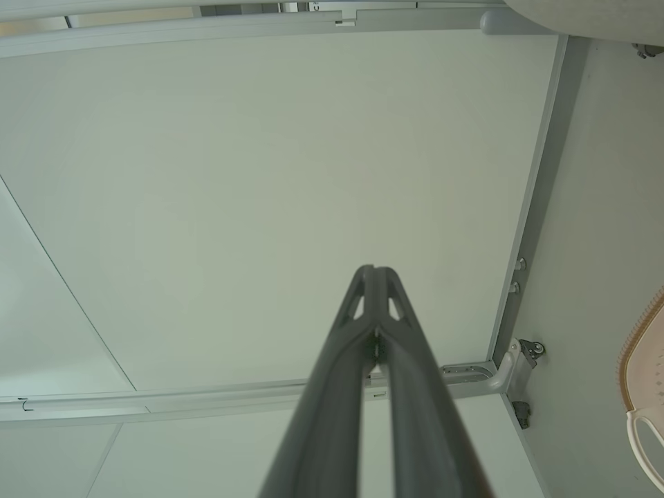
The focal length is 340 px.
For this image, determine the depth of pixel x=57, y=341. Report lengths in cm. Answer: 103.6 centimeters
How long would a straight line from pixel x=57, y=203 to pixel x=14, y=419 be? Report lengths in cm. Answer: 76.7 centimeters
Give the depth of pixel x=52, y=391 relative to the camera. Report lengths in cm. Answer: 115.8 centimeters
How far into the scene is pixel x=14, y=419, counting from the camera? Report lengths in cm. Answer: 107.3 centimeters
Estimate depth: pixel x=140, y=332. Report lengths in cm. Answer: 101.6 centimeters
